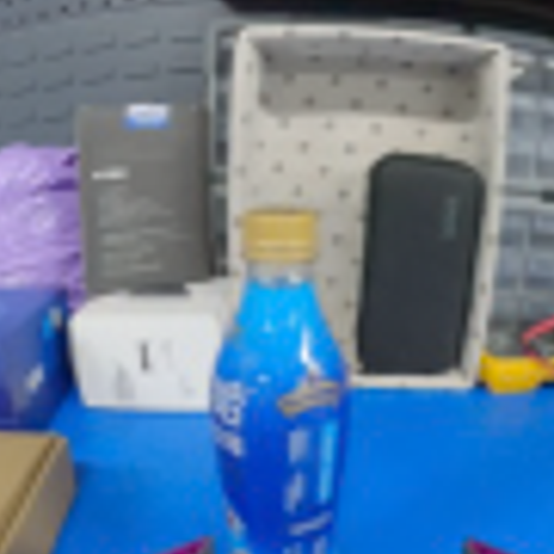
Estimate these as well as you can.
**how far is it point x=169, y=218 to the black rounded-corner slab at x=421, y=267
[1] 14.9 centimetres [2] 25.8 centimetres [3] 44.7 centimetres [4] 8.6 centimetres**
2

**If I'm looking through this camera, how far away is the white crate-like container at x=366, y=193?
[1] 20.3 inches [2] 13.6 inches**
1

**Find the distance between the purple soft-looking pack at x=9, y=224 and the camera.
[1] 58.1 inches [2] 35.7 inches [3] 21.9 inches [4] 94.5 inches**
3

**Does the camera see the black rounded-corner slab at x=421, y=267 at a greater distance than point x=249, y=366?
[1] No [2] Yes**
2

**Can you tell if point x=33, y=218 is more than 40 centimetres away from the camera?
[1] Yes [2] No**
1

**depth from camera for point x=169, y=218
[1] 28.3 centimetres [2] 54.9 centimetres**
2

